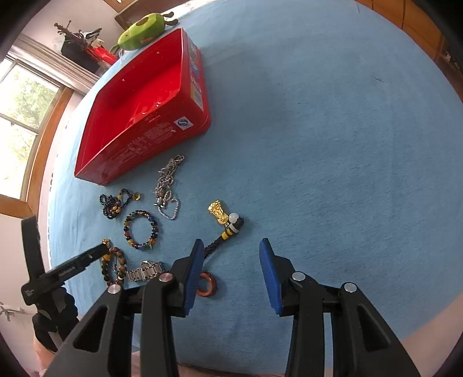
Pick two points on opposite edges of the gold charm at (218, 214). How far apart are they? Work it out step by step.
Real size ≈ 2.5 cm
Edge pixels: (212, 203), (224, 224)
Size in the image = √((224 − 212)² + (224 − 203)²) = 24 px
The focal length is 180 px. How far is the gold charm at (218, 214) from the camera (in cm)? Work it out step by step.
Depth = focal length × real size ÷ size in the image = 180 × 2.5 ÷ 24 = 18.8 cm
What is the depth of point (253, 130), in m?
0.184
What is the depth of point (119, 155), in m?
0.203
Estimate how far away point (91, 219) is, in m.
0.276
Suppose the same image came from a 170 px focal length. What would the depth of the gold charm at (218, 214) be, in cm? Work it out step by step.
Depth = focal length × real size ÷ size in the image = 170 × 2.5 ÷ 24 = 17.7 cm
